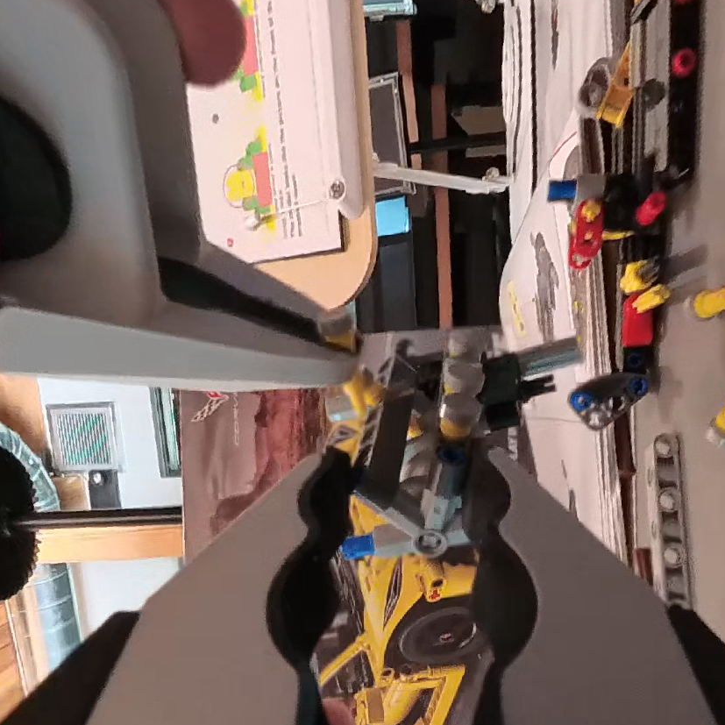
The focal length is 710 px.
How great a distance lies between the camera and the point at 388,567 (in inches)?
18.65

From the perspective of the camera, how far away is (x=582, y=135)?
0.272 meters

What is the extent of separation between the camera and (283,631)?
3.43 inches

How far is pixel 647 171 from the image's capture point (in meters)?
0.219

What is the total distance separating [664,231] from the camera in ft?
0.721

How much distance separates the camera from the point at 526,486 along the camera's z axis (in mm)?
116

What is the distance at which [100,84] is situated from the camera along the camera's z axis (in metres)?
0.122

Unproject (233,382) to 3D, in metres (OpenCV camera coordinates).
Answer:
(-0.025, 0.006, 0.143)

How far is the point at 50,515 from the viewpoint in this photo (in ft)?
5.743

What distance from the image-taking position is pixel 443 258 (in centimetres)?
179.0
